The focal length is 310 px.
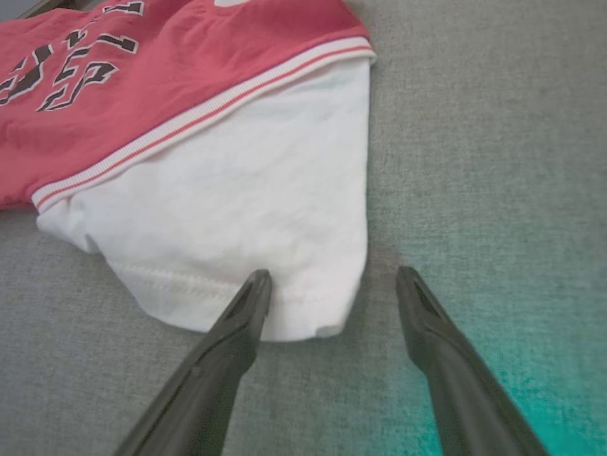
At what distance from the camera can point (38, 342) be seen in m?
0.129

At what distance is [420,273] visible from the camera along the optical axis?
0.305 ft

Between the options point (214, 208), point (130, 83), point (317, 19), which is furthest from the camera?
point (130, 83)

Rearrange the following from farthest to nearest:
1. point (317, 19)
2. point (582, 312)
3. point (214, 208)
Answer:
point (317, 19), point (214, 208), point (582, 312)

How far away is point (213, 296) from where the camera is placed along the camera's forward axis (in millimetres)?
112

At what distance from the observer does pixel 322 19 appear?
0.155 meters

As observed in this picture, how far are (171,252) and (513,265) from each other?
11.4 centimetres

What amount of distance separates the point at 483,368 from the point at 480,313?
0.024 m

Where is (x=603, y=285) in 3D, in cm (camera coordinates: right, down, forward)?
(8.3, 1.5, 7.7)

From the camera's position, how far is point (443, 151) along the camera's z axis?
110 mm

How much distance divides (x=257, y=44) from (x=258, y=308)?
14.2 centimetres

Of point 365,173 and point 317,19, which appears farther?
point 317,19

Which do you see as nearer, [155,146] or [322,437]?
[322,437]

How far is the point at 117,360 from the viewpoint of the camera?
11.4cm

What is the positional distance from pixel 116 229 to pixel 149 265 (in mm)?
20

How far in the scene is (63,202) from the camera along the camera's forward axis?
141 millimetres

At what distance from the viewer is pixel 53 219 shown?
13.7 cm

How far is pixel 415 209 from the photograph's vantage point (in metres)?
0.103

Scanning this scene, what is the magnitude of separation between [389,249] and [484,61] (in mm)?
94

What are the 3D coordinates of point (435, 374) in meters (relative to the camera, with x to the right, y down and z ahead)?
(0.031, 0.035, 0.069)

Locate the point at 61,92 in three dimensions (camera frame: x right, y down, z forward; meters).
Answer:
(-0.149, -0.083, 0.207)

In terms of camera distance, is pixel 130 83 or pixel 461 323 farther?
pixel 130 83

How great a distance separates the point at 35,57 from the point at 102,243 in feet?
0.788
